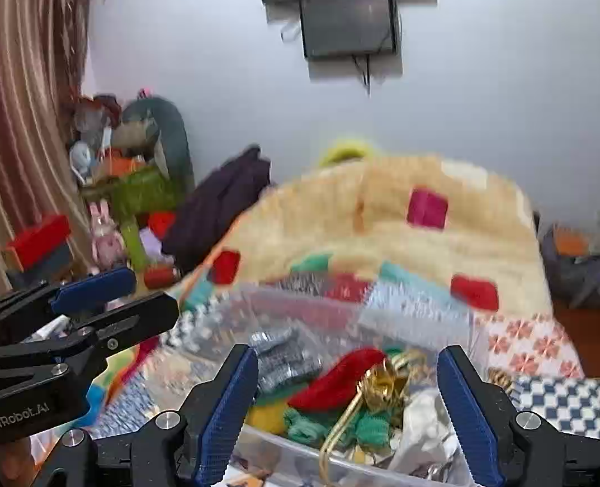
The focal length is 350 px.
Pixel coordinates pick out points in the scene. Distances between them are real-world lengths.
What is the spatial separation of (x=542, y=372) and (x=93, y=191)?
192.0 cm

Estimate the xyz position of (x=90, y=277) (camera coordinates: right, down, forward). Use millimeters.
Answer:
(-131, 19, 186)

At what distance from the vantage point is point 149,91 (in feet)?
5.79

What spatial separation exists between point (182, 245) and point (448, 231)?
692 millimetres

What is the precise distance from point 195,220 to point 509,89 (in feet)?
4.34

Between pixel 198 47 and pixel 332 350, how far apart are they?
1751 millimetres

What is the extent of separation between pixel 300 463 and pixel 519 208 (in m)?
0.74

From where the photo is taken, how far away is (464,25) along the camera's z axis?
1110 mm

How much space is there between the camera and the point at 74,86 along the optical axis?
1.71m

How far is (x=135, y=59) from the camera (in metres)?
1.69

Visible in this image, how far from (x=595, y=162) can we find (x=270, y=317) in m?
1.62

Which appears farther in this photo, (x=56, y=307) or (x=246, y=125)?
(x=246, y=125)

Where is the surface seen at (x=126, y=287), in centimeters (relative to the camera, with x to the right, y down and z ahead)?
(-11.1, 2.6, 20.0)

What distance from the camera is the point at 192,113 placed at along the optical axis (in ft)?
5.74

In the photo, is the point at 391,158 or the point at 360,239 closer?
the point at 360,239

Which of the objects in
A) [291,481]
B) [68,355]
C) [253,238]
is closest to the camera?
[68,355]

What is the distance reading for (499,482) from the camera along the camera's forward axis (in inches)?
2.12

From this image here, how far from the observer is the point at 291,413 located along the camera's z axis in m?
0.24

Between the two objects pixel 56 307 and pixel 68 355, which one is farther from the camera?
pixel 56 307

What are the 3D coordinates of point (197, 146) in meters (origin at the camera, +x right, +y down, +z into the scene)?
(-0.583, -0.545, 1.839)

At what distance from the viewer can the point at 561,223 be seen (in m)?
1.32

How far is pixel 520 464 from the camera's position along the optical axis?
0.181 ft

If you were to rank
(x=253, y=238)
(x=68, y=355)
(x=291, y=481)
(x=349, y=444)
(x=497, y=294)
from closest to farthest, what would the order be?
(x=68, y=355)
(x=349, y=444)
(x=291, y=481)
(x=497, y=294)
(x=253, y=238)
